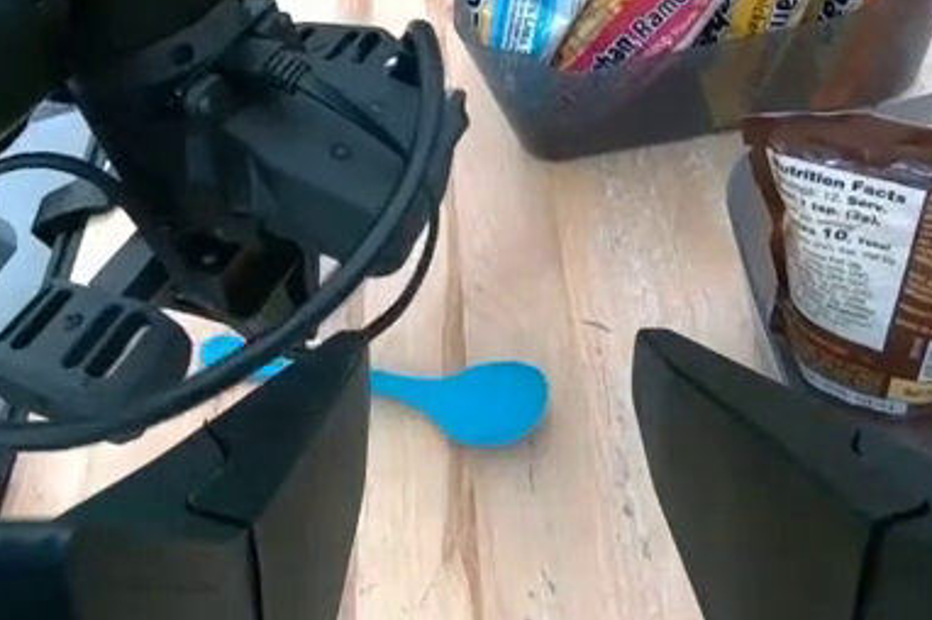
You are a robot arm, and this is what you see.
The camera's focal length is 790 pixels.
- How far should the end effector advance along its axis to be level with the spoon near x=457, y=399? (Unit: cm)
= 18.1
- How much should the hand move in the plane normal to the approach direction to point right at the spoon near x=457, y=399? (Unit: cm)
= 0.3 right / 12.4 down
